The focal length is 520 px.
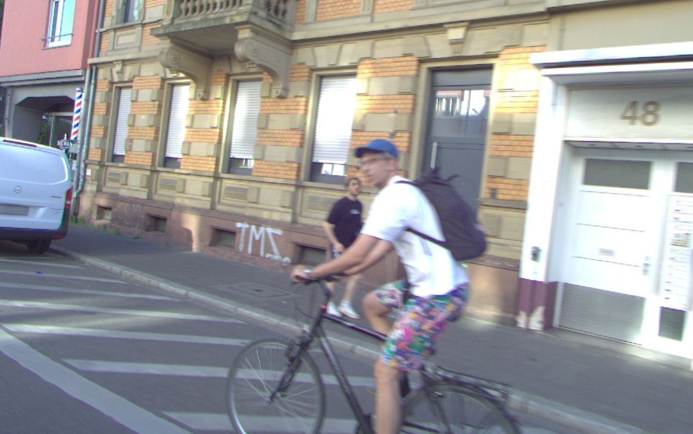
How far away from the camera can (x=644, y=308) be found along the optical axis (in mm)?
6699

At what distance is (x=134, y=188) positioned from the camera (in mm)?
13460

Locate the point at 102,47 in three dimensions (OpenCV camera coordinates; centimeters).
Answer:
(-675, -452, 1488)

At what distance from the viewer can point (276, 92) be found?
1027 cm

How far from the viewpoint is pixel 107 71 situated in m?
14.5

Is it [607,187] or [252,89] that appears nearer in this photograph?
[607,187]

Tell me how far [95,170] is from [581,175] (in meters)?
12.6

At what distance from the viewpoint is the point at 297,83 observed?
33.4 ft

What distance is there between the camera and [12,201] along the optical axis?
8.72 metres

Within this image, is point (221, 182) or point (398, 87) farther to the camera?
point (221, 182)

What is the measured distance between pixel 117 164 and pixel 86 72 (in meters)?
2.77

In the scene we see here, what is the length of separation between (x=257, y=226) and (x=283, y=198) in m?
0.86

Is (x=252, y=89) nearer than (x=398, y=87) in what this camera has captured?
No

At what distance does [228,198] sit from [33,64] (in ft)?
32.7

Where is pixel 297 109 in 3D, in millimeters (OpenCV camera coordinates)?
(-924, -1994, 10134)

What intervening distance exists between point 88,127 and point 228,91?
223 inches

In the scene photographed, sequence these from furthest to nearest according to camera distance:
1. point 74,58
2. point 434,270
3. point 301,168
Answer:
1. point 74,58
2. point 301,168
3. point 434,270

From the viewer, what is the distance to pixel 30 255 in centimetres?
987

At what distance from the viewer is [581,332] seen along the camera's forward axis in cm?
718

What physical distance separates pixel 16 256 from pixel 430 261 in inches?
367

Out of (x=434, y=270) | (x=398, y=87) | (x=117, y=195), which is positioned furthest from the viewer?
(x=117, y=195)

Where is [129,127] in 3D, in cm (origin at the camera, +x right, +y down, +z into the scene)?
(-549, -220, 1367)

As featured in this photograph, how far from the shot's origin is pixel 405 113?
8.55 m
